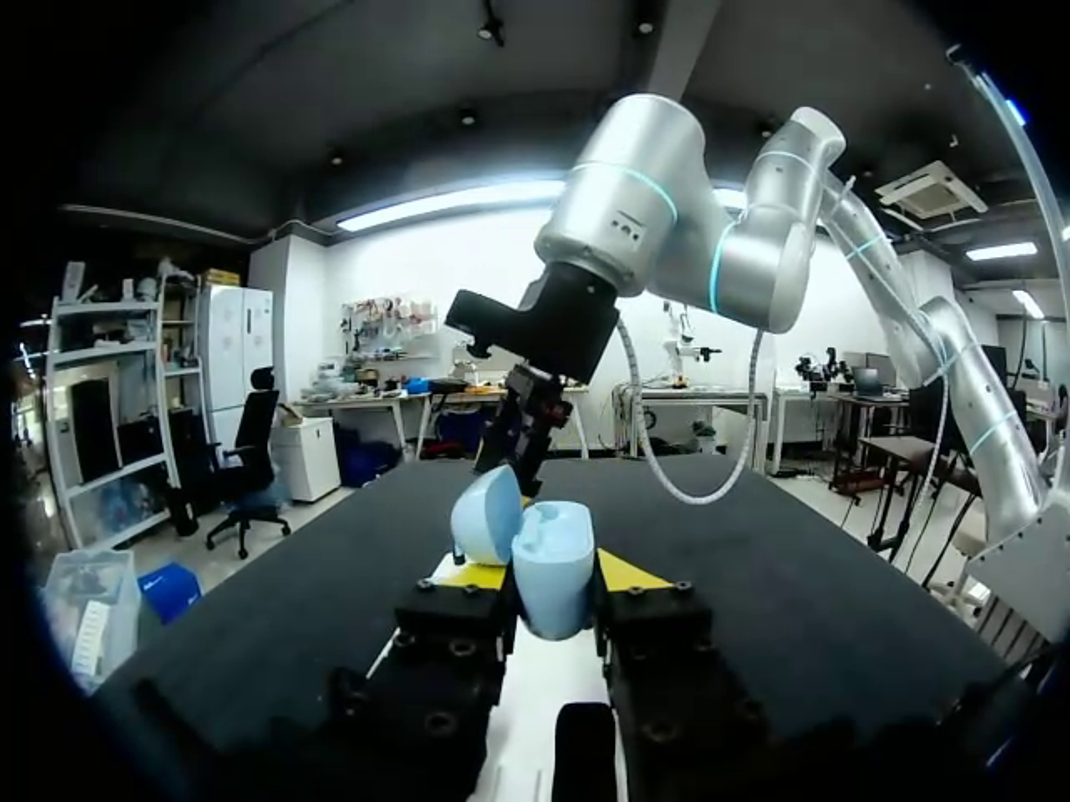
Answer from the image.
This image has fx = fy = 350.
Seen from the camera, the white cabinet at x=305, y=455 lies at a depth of 212.5cm.
